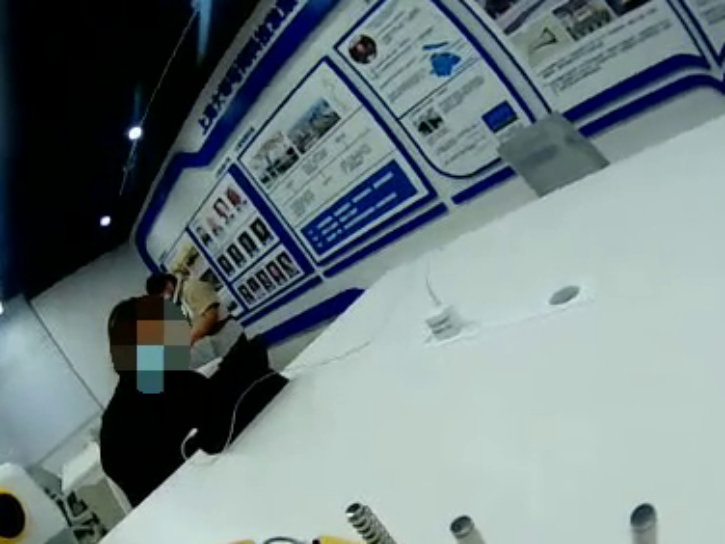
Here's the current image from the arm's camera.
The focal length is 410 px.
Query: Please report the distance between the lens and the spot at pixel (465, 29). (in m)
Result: 1.80 meters.
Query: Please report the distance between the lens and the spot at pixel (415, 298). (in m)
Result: 0.84 meters.
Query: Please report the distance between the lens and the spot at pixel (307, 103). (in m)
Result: 2.49 meters.
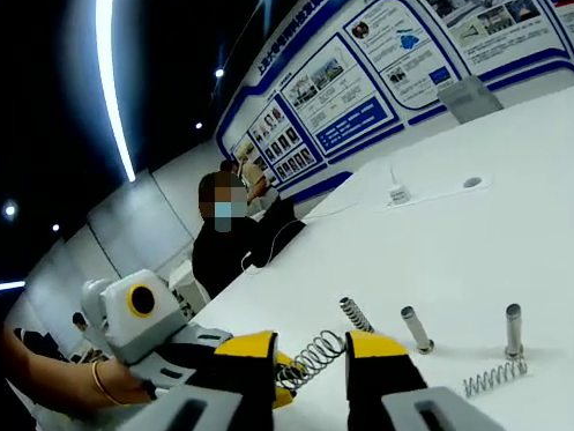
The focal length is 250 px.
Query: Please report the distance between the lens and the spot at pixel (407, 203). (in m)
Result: 0.49 meters.
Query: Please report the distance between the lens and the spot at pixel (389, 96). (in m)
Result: 1.96 meters.
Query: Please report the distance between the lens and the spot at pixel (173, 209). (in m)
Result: 4.48 meters.
